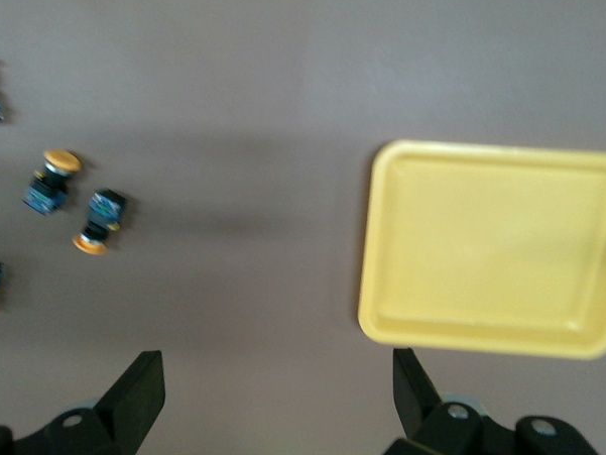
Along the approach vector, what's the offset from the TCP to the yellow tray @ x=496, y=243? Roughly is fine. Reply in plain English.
Around 0.34 m forward.

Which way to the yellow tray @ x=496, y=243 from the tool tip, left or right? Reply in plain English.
Right.

